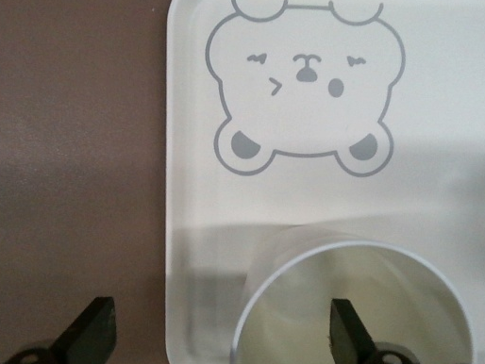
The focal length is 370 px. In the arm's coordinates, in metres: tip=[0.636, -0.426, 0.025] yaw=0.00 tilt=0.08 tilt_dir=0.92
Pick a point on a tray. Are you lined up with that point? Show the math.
Tray: at (360, 100)
Where the gripper would land: (223, 297)
Offset right in the image ≈ 0.074 m
Offset up in the image ≈ 0.102 m
Image right, in the arm's axes = (cos(yaw), sin(yaw)) = (cos(0.00), sin(0.00)) = (1.000, 0.000)
Image up, in the arm's axes = (-sin(yaw), cos(yaw)) = (0.000, 1.000)
Move = offset right × image right + offset up × image up = 0.074 × (1.000, 0.000) + 0.102 × (0.000, 1.000) = (0.074, 0.102) m
New position = tip + move = (0.636, -0.426) + (0.074, 0.102) = (0.710, -0.324) m
Length of the move = √(0.074² + 0.102²) = 0.126 m
Lined up (within 0.02 m)? 0.126 ≥ 0.02, so no
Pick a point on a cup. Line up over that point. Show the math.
Cup: at (407, 304)
Where the gripper would land: (223, 297)
Offset right in the image ≈ 0.088 m
Offset up in the image ≈ 0.000 m
Image right, in the arm's axes = (cos(yaw), sin(yaw)) = (cos(0.00), sin(0.00)) = (1.000, 0.000)
Image up, in the arm's axes = (-sin(yaw), cos(yaw)) = (0.000, 1.000)
Move = offset right × image right + offset up × image up = 0.088 × (1.000, 0.000) + 0.000 × (0.000, 1.000) = (0.088, 0.000) m
New position = tip + move = (0.636, -0.426) + (0.088, 0.000) = (0.724, -0.426) m
Length of the move = √(0.088² + 0.000²) = 0.088 m
Lined up to begin with (within 0.02 m)? 0.088 ≥ 0.02, so no
